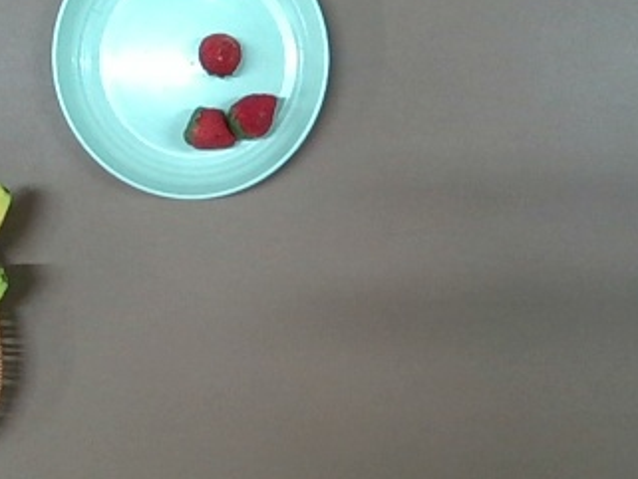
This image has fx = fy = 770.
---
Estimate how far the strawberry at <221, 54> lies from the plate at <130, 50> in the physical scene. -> 7.2 centimeters.
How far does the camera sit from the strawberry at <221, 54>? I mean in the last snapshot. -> 54.0 centimeters.
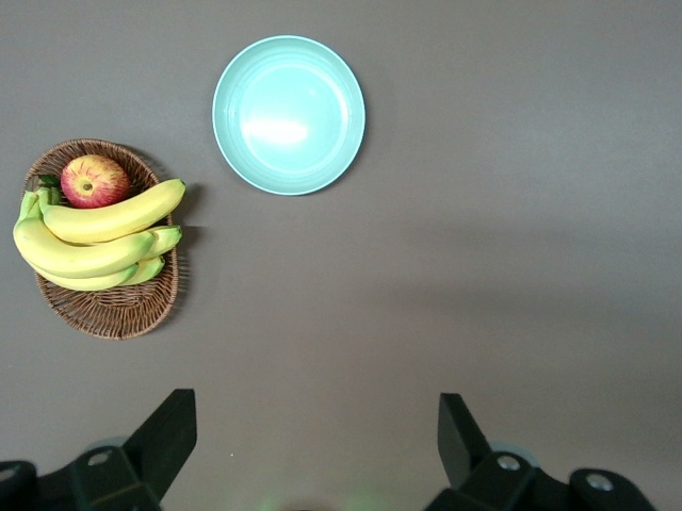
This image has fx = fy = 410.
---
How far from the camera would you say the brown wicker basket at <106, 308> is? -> 60.2 centimeters.
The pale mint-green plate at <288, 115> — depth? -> 54.9 centimeters.
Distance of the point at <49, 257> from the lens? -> 49.0 centimeters.
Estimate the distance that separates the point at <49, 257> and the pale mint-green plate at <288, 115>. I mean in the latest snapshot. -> 34.2 centimeters.
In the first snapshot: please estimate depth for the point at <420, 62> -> 57.8 centimeters.
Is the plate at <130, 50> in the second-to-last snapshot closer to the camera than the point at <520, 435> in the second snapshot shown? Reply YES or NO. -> YES.
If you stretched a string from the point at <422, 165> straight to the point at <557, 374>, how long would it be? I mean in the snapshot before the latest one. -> 19.8 centimeters.
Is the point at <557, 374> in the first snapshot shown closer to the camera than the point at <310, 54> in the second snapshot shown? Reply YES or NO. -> NO.
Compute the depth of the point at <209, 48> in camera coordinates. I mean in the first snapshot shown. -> 53.9 centimeters.
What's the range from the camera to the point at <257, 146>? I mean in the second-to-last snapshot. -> 56.7 centimeters.
